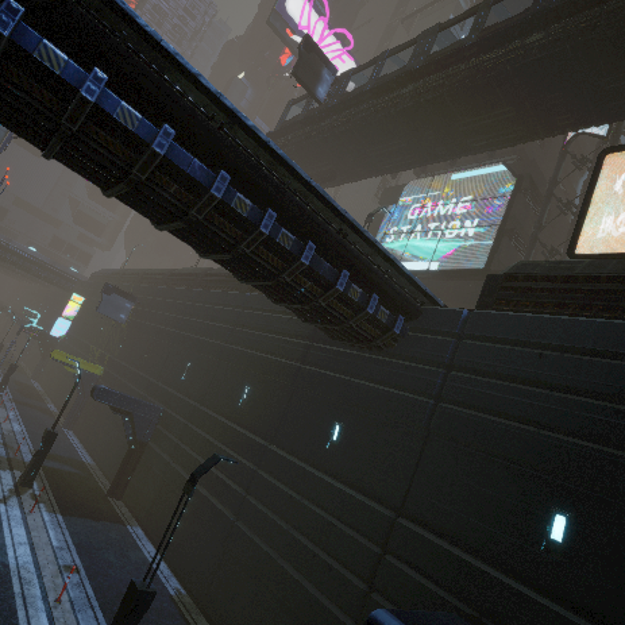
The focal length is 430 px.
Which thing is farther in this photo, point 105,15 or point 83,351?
point 83,351

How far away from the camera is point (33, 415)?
30.1 metres

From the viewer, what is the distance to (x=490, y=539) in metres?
9.42

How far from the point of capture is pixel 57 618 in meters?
10.7

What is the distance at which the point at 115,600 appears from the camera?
1266cm

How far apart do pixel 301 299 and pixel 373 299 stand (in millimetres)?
2036

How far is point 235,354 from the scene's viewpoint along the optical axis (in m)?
19.8

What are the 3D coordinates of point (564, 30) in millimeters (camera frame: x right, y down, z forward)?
(9006, -10050, 16204)

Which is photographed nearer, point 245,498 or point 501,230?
point 245,498

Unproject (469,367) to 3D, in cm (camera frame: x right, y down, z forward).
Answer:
(416, 149, 1153)

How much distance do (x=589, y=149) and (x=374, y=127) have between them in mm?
22611

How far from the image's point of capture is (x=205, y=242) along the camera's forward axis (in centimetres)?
1059

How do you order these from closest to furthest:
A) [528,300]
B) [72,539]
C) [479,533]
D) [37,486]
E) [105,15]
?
[105,15], [479,533], [528,300], [72,539], [37,486]

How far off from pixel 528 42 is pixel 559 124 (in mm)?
4011

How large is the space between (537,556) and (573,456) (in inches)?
85.3

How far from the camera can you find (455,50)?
63.0ft

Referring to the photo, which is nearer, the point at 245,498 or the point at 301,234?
the point at 301,234

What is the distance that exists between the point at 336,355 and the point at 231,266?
5462mm

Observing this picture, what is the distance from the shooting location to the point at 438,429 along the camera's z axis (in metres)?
11.3

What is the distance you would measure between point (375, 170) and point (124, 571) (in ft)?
80.9

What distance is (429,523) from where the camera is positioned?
34.4 ft

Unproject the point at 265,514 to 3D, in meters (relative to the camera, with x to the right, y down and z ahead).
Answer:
(-1.58, 6.74, 13.99)

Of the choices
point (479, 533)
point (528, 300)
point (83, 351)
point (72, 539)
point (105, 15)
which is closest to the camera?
point (105, 15)
